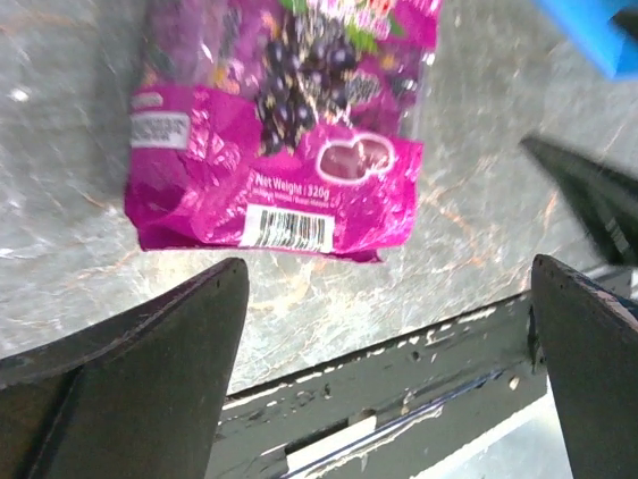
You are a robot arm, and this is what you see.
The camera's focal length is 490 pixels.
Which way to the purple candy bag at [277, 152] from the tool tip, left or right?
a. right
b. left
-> b
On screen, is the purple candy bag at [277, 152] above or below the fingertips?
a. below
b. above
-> b
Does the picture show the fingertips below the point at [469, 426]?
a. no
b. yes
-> a
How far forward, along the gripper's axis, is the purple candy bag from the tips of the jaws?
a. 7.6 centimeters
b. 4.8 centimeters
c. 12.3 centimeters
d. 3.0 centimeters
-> a
